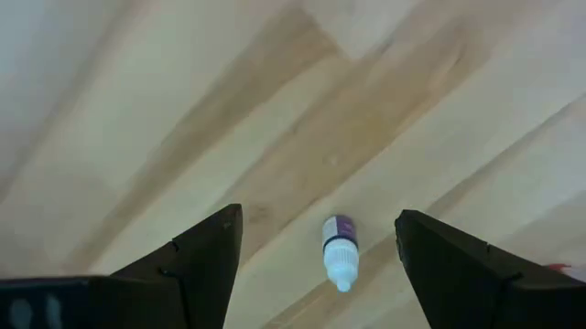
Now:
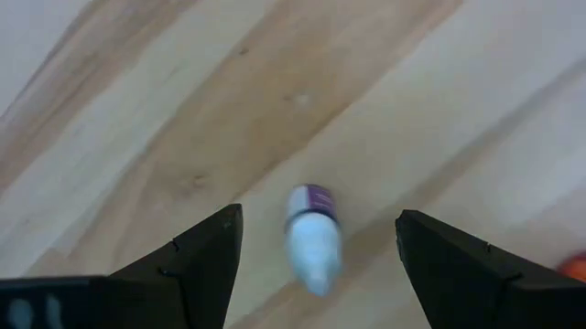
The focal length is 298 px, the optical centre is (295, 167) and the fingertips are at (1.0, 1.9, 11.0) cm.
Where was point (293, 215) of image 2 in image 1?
[327, 240]
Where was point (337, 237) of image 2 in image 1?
[356, 255]
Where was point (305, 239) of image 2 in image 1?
[335, 257]
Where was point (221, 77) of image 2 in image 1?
[279, 146]
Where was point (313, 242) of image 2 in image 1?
[340, 259]
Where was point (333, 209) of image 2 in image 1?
[354, 235]
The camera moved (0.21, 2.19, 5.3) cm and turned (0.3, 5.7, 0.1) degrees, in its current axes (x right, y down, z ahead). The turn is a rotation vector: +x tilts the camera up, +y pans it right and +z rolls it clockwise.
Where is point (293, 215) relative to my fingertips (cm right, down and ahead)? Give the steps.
Match in image 1: (327, 240)
Lens distortion: small
With the camera's turn undone = (327, 240) rotated by (-0.3, -5.7, -0.1) degrees = (297, 241)
Disparity in y = 241 - 215 = 26 px
Pixels from centre = 241 - 167 = 74 px
Depth = (focal length · move down - pixels from centre · move ahead) / disparity = (298 · 2.19 - 74 · 5.3) / 26 = (652.62 - 392.2) / 26 = 260.42 / 26 = 10.0 cm
Right of the camera = (x - centre x) · depth / focal length = (293 - 295) · 10.0 / 298 = -0.1 cm
Down from the camera = (y - centre y) · depth / focal length = (215 - 167) · 10.0 / 298 = 1.6 cm
Offset = (right, down, depth) - fingertips = (-0.1, 1.6, 10.0) - (1.0, 1.9, 11.0) = (-1.1, -0.3, -1.0) cm
Would closing now pinch that exact spot? yes
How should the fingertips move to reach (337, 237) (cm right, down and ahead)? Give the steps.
Match in image 1: (356, 255)
Lens distortion: small, but the point shifts too little to triangulate reliably
Depth ≈ 9.6 cm
Right of the camera = (x - centre x) · depth / focal length = (337 - 295) · 9.6 / 298 = 1.4 cm
Down from the camera = (y - centre y) · depth / focal length = (237 - 167) · 9.6 / 298 = 2.3 cm
Offset = (right, down, depth) - fingertips = (1.4, 2.3, 9.6) - (1.0, 1.9, 11.0) = (0.4, 0.4, -1.4) cm
Would closing now pinch that exact spot? yes
